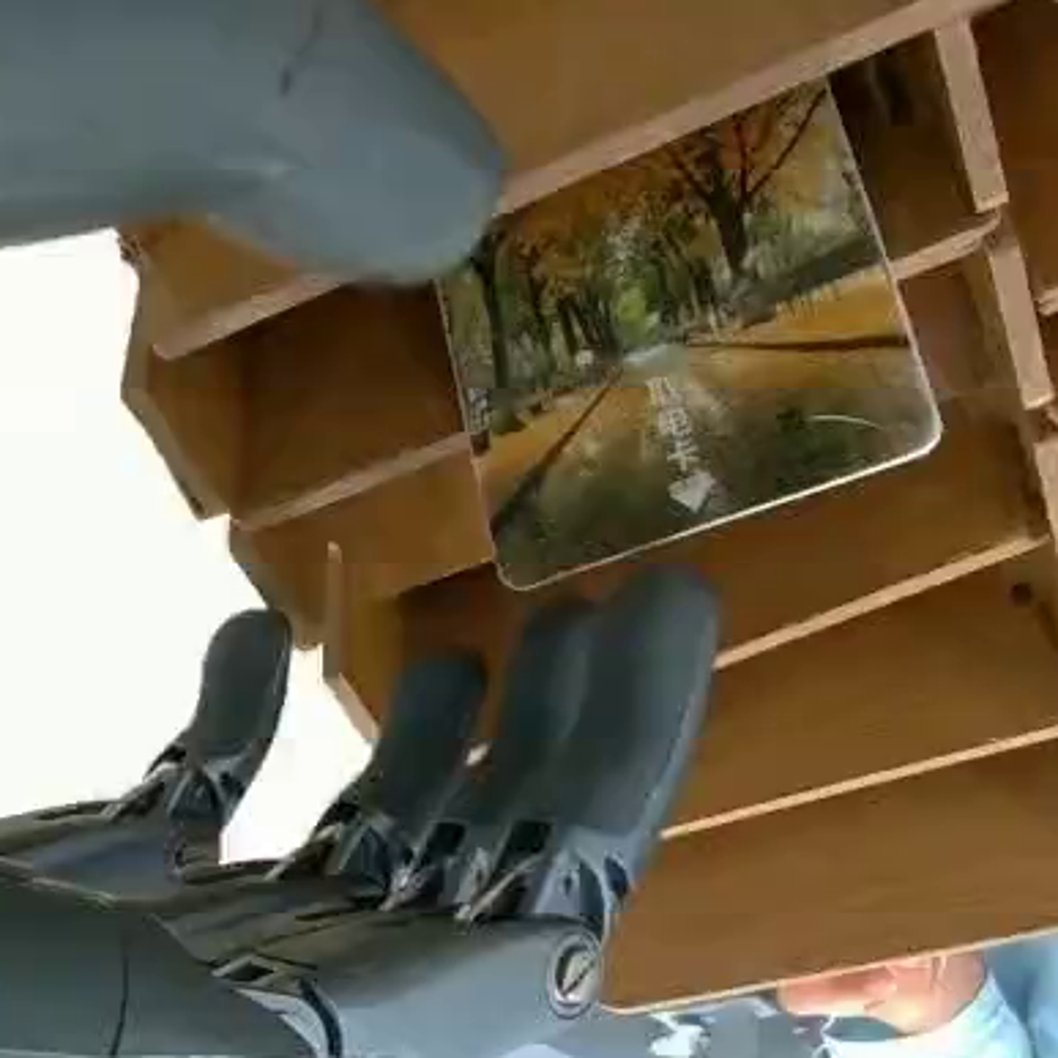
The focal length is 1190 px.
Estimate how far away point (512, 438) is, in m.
0.15
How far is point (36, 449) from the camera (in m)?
0.28
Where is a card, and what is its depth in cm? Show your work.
Position in the image: (695, 337)
Edge pixels: (464, 404), (884, 264)
Size in the image = √((884 - 464)² + (404 - 264)²) = 443 px
Real size ≈ 5.4 cm
Distance = focal length × real size / size in the image = 1190 × 5.4 / 443 = 14.5 cm
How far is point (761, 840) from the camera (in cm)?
21.5
